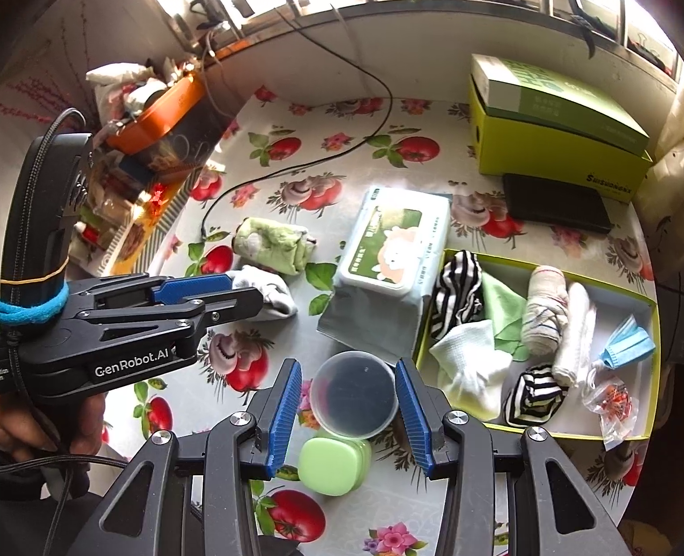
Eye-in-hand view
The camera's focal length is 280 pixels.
Has the point at (531, 178) got more than 0.1 metres of space between it and the camera? Write 1 for yes and 0 for no.
1
How do the point at (273, 155) and the point at (481, 165) compare, which is closer to the camera? Reply in plain English.
That would be the point at (481, 165).
In three-dimensional space, how far apart are the point at (481, 165) and the point at (382, 290)? [meters] Reply in plain English.
My estimate is 0.246 metres.
depth of the point at (382, 290)
[meters] Reply in plain English.
0.221 metres from the camera.
Tell me the distance between the camera and the point at (333, 302). [meters] Reply in plain English.
0.249 metres from the camera.
What's the distance from my viewpoint to the point at (150, 396)? [meters] Reply in plain English.
It's about 0.322 metres away.
Estimate how far from the lens the point at (361, 125) is. [meters] Reply in plain English.
Maybe 0.446 metres.
